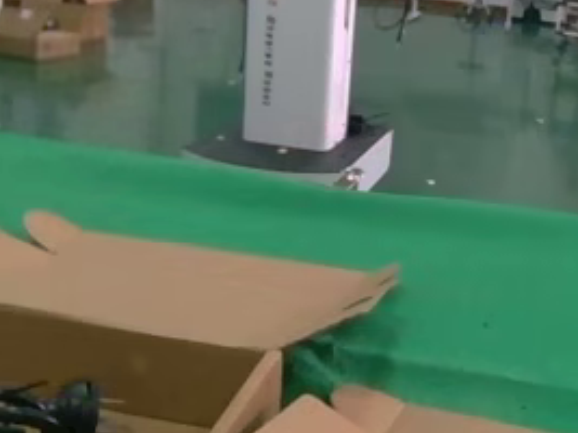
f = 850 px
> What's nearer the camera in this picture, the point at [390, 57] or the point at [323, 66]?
The point at [323, 66].
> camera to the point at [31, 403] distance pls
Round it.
0.4 m.
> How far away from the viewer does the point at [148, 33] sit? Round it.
5.5 m.
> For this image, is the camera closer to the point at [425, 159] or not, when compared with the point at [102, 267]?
Nope.
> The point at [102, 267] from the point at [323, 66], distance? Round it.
2.0 m.
